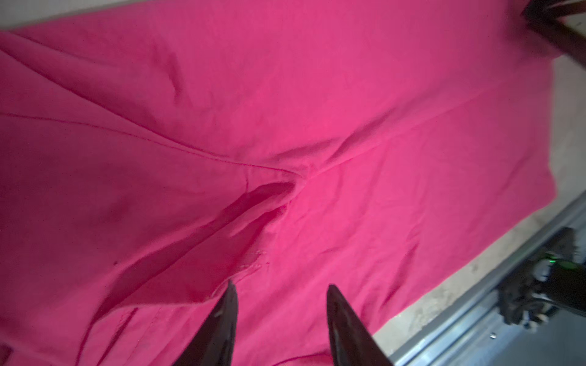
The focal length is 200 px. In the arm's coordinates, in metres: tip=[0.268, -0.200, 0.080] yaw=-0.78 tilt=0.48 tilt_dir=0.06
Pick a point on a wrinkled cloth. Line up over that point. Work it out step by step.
Wrinkled cloth: at (349, 110)
Where the gripper would land: (253, 240)
Offset right in the picture: about 0.080 m
Offset up in the picture: about 0.092 m
Picture right, in the arm's axes = (cos(yaw), sin(yaw)) = (cos(-0.78), sin(-0.78)) = (0.711, -0.703)
Picture up, in the arm's axes = (-sin(yaw), cos(yaw)) = (0.703, 0.711)
Move = offset right * picture right + offset up * picture up = 0.080 * (0.711, -0.703) + 0.092 * (0.703, 0.711) = (0.122, 0.009) m
New position = tip + move = (0.268, -0.200) + (0.122, 0.009) = (0.390, -0.191) m
Distance to move = sqrt(0.122^2 + 0.009^2) = 0.122 m
Lined up already (within 0.02 m)? 0.122 >= 0.02, so no
